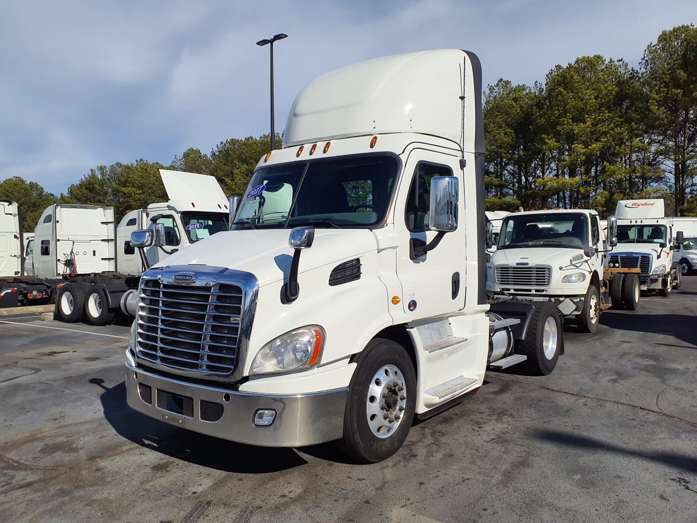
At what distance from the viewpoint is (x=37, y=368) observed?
8.08 metres

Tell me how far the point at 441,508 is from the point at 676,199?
37.1 m

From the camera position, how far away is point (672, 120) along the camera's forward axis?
31469 millimetres

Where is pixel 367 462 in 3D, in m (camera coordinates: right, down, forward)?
(0.15, 1.56, 4.24)

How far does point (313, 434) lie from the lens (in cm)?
377

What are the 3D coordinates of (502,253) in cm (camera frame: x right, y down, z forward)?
(306, -16, 1081)

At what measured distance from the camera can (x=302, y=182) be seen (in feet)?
16.6

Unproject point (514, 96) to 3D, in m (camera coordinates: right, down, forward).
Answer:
(12.25, -12.21, 40.31)

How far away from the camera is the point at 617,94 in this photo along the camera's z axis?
111 ft

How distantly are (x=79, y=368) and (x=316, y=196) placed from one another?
5.28m

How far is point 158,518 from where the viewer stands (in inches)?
140

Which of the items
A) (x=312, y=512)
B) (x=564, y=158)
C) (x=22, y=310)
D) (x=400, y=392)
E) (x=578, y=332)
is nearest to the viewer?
(x=312, y=512)

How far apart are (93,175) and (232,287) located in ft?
199

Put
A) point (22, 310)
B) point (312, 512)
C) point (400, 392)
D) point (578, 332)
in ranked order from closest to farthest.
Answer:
point (312, 512) → point (400, 392) → point (578, 332) → point (22, 310)

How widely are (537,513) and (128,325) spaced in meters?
11.5

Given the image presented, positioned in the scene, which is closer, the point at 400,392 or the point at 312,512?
the point at 312,512

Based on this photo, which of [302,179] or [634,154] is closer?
[302,179]

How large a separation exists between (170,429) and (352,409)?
2.26 m

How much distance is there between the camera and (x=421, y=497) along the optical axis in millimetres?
3814

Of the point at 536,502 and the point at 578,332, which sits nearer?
the point at 536,502

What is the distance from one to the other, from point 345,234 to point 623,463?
289 centimetres

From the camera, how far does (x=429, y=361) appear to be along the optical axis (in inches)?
189

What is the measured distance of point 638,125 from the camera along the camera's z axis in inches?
1287
